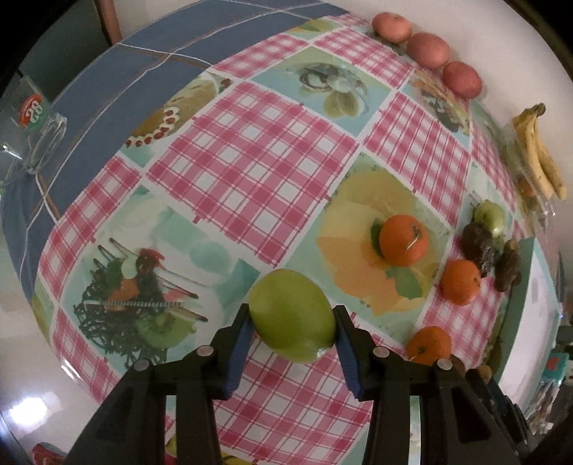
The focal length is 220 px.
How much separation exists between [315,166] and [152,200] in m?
0.098

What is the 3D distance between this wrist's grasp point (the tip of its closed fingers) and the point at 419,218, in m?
0.106

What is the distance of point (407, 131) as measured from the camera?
0.143m

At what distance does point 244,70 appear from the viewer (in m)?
0.130

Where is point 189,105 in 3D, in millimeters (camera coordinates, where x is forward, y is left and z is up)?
(118, 71, 103)

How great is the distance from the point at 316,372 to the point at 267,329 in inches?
1.64

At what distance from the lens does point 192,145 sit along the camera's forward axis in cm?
11.4

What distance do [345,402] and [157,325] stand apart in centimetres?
11.6

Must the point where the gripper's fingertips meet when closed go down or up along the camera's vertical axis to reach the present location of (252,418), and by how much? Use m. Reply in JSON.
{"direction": "down", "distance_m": 0.058}

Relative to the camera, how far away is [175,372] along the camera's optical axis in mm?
65

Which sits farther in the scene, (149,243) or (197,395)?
(149,243)

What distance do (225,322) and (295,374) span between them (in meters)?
0.047

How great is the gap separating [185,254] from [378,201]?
0.116 meters

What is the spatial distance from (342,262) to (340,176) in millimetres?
52

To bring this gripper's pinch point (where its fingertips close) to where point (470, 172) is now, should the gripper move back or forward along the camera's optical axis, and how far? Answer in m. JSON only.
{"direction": "forward", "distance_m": 0.019}

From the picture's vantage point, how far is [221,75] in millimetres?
126

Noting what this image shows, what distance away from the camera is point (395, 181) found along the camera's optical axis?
0.132 metres

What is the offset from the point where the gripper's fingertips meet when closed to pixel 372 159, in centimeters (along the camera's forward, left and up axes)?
(0.1, -5.6, 9.6)

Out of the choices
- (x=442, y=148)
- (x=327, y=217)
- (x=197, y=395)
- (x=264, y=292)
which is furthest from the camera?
(x=442, y=148)

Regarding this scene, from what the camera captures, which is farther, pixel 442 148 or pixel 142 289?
pixel 442 148

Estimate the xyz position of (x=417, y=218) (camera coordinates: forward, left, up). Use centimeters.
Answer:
(13.0, -8.6, 2.2)

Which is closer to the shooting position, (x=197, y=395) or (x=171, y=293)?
(x=197, y=395)

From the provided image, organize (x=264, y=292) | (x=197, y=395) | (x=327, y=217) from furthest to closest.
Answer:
(x=327, y=217), (x=264, y=292), (x=197, y=395)

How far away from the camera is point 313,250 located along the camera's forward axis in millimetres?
116

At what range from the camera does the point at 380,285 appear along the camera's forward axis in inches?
4.70

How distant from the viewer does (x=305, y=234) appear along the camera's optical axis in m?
0.117

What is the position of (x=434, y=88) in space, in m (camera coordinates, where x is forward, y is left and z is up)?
(0.165, -0.174, 0.196)
